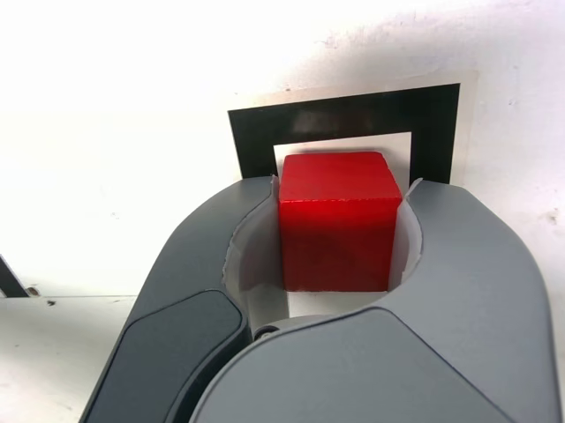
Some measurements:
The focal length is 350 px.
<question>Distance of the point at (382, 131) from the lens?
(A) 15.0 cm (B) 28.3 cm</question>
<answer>A</answer>
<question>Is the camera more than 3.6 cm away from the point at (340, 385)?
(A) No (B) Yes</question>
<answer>B</answer>
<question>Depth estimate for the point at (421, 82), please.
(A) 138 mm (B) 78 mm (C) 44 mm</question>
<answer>A</answer>
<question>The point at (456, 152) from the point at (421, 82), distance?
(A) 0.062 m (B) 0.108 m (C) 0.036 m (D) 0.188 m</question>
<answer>C</answer>
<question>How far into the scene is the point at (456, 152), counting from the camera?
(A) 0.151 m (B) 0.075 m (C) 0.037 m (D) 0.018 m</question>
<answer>A</answer>
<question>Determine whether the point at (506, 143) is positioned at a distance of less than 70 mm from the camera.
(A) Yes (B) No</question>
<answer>B</answer>
